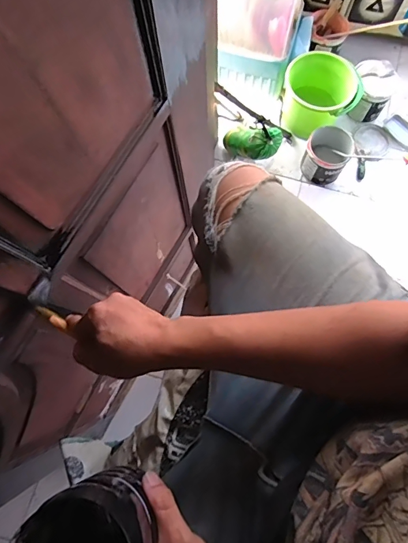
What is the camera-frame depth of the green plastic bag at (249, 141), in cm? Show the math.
Opposite edges: (222, 143), (282, 142)
Actual size parallel to the image plane: about 23.3 cm
Apparent size = sqrt((282 - 222)^2 + (143 - 142)^2) = 60 px
Focal length: about 400 px
Depth = focal length * actual size / apparent size = 400 * 23.3 / 60 = 155.3 cm
